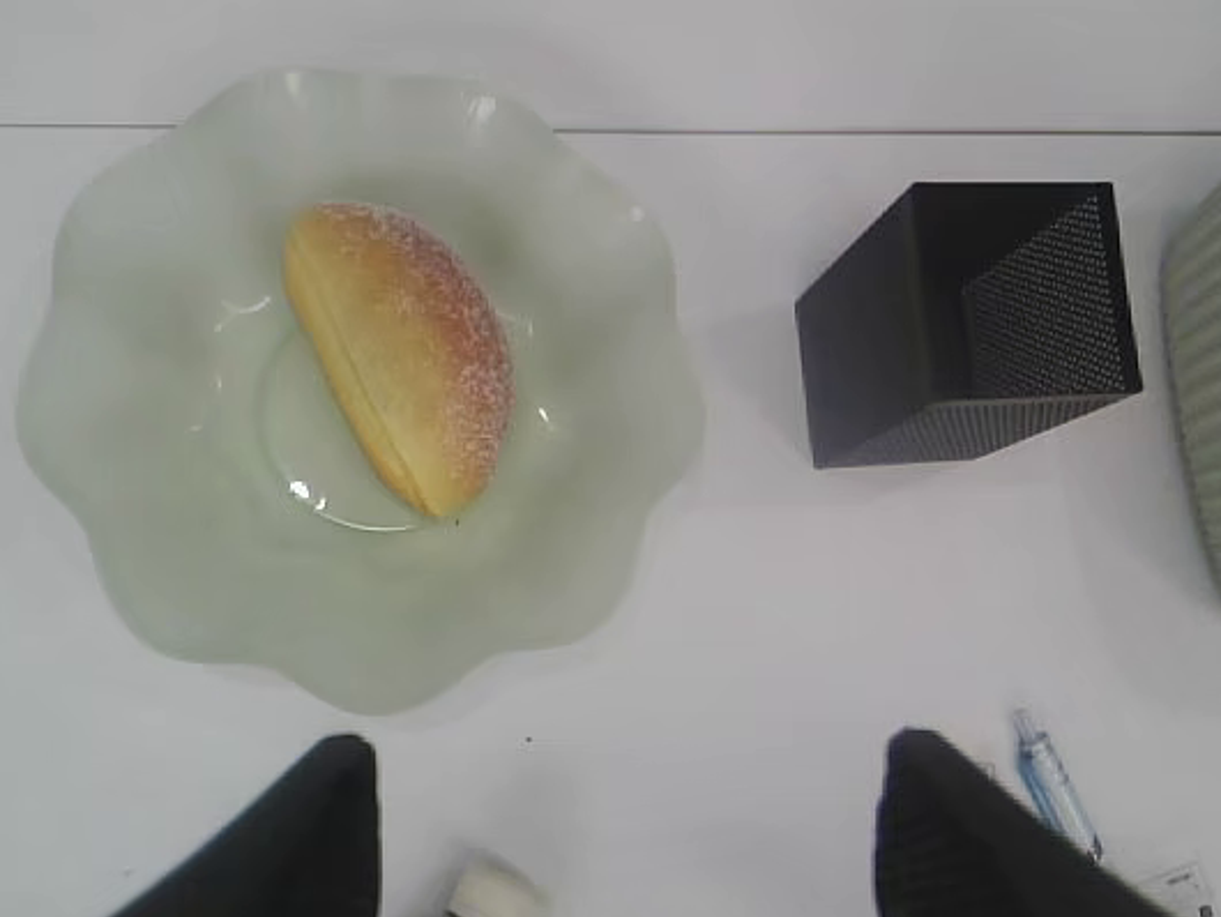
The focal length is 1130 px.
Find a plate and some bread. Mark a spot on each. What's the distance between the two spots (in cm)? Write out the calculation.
Plate: pixel (173, 577), depth ≈ 36.8 cm
Bread: pixel (404, 349), depth ≈ 37.0 cm
Offset across the image ≈ 10.5 cm
Depth offset = 37.0 − 36.8 = 0.2 cm
Straight-line distance = √(offset across the image² + depth offset²) = √(10.5² + 0.2²) = 10.5 cm
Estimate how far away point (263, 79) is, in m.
0.385
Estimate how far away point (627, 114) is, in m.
0.469
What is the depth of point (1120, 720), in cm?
46.3
